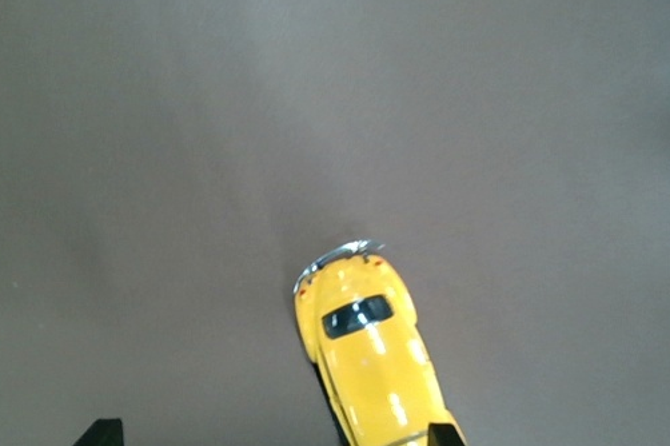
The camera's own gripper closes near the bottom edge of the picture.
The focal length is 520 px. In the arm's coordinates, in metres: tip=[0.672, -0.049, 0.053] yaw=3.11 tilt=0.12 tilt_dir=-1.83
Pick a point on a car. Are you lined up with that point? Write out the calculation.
Car: pixel (369, 377)
Where the gripper would land: (284, 386)
Gap right in the image ≈ 0.033 m
Gap up in the image ≈ 0.009 m
Image right, in the arm's axes = (cos(yaw), sin(yaw)) = (cos(3.11), sin(3.11)) = (-1.000, 0.032)
Image up, in the arm's axes = (-sin(yaw), cos(yaw)) = (-0.032, -1.000)
Move = gap right × image right + gap up × image up = 0.033 × (-1.000, 0.032) + 0.009 × (-0.032, -1.000) = (-0.033, -0.008) m
Goal = tip + move = (0.672, -0.049) + (-0.033, -0.008) = (0.639, -0.057) m
Length of the move = √((-0.033)² + (-0.008)²) = 0.034 m
Lined up (within 0.02 m)? 0.034 ≥ 0.02, so no
